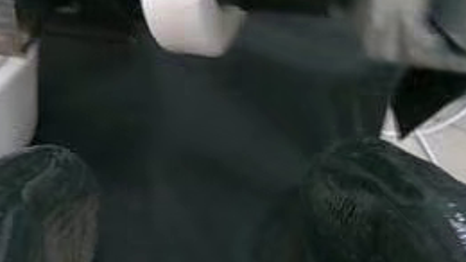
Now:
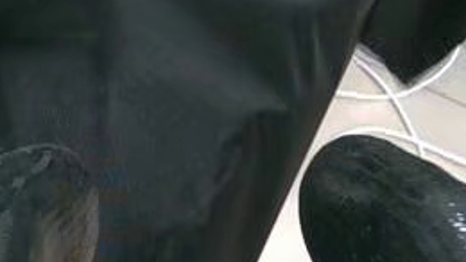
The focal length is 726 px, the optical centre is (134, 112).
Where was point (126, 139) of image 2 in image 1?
[169, 219]
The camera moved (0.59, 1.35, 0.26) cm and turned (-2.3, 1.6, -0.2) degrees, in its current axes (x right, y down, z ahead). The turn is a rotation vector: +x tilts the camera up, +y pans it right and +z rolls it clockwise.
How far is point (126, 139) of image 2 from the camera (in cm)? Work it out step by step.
In image 1: (169, 219)
Lens distortion: small
Without the rotation = (169, 219) rotated by (2.3, -1.6, 0.2) degrees = (148, 189)
Disparity in y = 189 - 139 = 50 px
Pixels from centre = 189 - 112 = 77 px
Depth = (focal length * move down - pixels from centre * move ahead) / disparity = (726 * 1.35 - 77 * 0.26) / 50 = (980.1 - 20.02) / 50 = 960.08 / 50 = 19.2 cm
